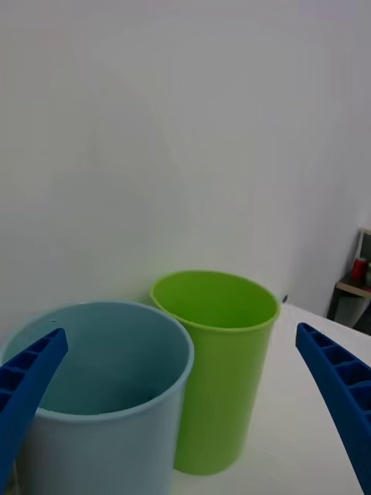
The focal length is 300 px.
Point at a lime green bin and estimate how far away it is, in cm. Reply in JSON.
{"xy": [219, 364], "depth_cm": 33.2}
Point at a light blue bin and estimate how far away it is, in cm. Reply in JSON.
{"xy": [101, 394], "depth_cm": 35.8}
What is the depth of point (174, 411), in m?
0.249
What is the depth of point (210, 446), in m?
0.374
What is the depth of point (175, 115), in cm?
38.8
